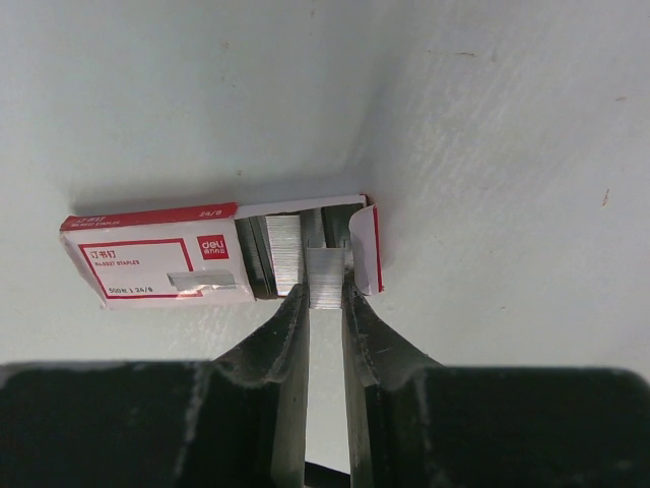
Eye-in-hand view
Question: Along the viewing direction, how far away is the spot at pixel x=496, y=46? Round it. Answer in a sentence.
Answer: Looking through the camera, the spot at pixel x=496, y=46 is about 11 cm away.

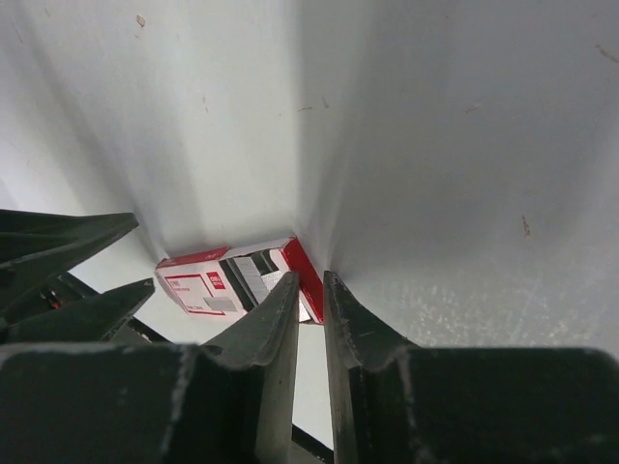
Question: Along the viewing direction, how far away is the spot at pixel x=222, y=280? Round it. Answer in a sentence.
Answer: Looking through the camera, the spot at pixel x=222, y=280 is about 18 cm away.

